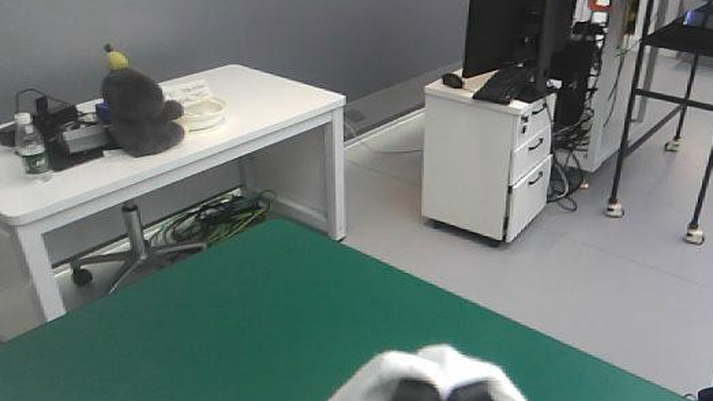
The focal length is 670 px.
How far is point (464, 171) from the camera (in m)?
2.595
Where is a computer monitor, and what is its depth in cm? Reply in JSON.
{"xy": [518, 10], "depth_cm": 252.0}
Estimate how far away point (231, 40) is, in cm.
274.5
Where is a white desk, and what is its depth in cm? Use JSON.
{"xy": [258, 98], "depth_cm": 233.3}
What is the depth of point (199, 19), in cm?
258.5
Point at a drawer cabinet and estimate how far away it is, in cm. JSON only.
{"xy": [484, 152], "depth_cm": 250.3}
